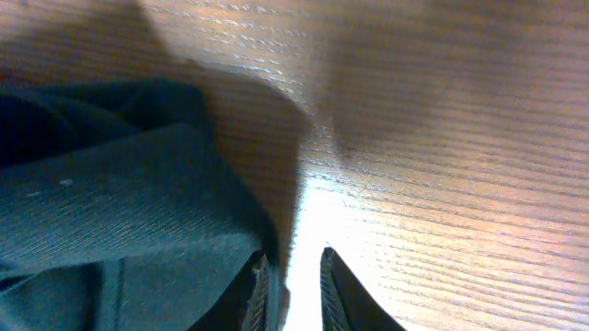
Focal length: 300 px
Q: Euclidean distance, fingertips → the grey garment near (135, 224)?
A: about 4.8 centimeters
